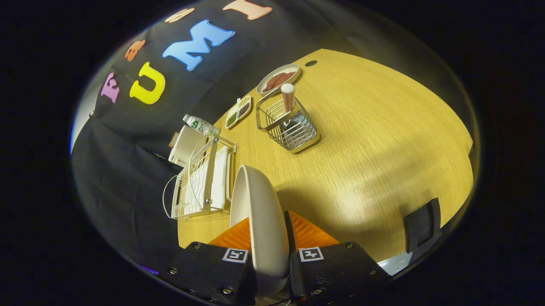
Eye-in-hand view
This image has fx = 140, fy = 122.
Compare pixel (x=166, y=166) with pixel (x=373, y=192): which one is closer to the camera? Pixel (x=373, y=192).
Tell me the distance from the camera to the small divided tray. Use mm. 562 mm.
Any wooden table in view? Yes.
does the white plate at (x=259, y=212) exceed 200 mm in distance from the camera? No.
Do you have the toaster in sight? No.
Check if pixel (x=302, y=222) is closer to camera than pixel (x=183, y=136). Yes.
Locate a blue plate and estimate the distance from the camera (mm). No blue plate in view, so I can't say.
